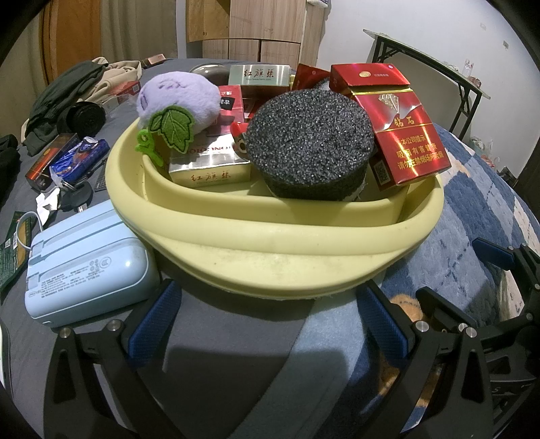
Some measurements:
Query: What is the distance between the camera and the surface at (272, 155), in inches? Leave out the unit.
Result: 3.6
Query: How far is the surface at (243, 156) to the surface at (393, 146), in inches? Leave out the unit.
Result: 3.7
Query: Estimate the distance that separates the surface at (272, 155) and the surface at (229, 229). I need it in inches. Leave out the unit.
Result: 1.6
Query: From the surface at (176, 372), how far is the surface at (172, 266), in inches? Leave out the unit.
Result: 2.4
